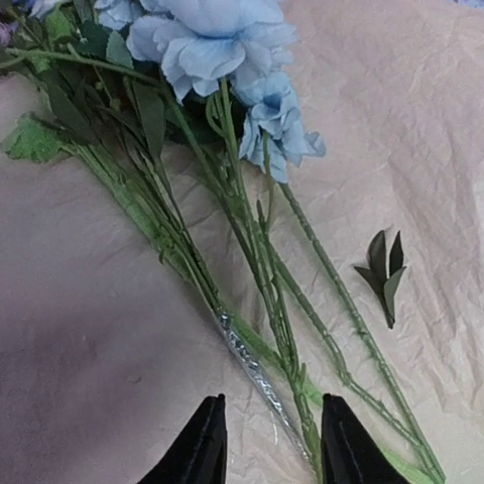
<question>Counting sideways only, which of the blue bloom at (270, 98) or the dark green leaf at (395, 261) sits farther from the right side of the frame?
(1) the blue bloom
(2) the dark green leaf</question>
<answer>(1) the blue bloom</answer>
<question>If the photo were rotated a quarter turn clockwise, would the dark green leaf end up nearer the bottom or top?
(1) top
(2) bottom</question>
<answer>(2) bottom</answer>
<question>Counting pixel columns from the left edge, does the wrapping paper at (454, 113) come before the middle column?
(1) yes
(2) no</question>
<answer>(2) no</answer>
